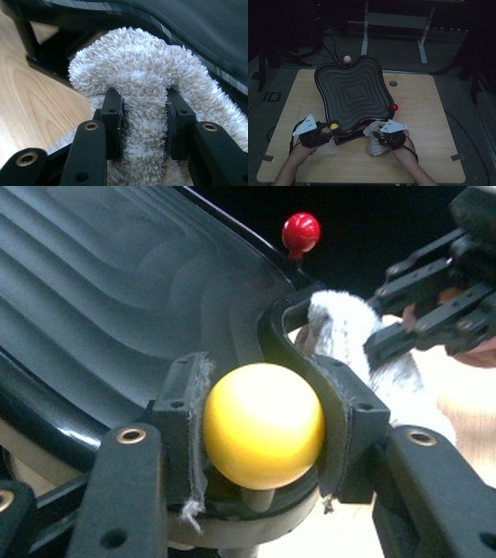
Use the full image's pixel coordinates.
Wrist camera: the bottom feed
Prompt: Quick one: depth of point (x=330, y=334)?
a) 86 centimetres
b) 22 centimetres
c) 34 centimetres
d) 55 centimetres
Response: b

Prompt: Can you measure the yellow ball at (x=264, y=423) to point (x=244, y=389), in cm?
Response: 1 centimetre

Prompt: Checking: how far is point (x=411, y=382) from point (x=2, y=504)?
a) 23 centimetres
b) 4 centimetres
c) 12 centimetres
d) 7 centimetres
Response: a

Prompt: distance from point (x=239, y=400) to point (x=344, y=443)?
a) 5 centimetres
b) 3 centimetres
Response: b

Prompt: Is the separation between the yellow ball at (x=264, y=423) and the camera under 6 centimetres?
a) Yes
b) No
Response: b

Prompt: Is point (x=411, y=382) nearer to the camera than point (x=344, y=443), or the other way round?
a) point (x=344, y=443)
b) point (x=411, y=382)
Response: a

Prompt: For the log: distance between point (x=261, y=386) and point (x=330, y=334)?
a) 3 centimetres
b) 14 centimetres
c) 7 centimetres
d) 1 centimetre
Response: b

